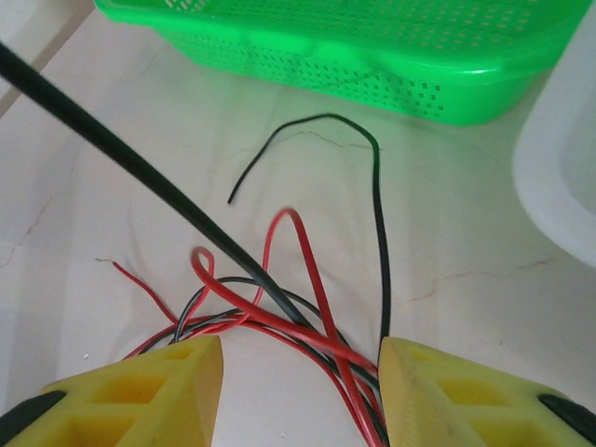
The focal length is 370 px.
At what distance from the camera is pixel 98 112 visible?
0.40 m

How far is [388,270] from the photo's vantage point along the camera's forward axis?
0.23 m

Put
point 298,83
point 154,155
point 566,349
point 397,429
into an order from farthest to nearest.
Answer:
1. point 154,155
2. point 298,83
3. point 566,349
4. point 397,429

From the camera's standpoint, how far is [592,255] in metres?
0.11

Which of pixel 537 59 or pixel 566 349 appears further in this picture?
pixel 566 349

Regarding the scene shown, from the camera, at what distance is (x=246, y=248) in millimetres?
273

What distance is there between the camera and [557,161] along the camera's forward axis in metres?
0.12

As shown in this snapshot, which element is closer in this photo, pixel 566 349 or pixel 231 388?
pixel 566 349

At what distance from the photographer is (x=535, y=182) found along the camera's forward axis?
121 millimetres

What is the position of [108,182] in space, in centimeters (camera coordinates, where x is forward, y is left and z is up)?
(35.3, 18.2, 4.0)

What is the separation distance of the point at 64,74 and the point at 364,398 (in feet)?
1.65

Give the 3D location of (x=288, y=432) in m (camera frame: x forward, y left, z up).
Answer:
(0.217, 0.005, -0.125)

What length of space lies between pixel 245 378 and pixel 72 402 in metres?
0.19

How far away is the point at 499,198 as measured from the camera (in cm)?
22.4

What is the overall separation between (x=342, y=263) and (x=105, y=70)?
1.239 feet

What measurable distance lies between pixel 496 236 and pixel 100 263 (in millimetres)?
310

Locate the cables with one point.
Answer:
(279, 317)

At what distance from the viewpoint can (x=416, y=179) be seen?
247 mm
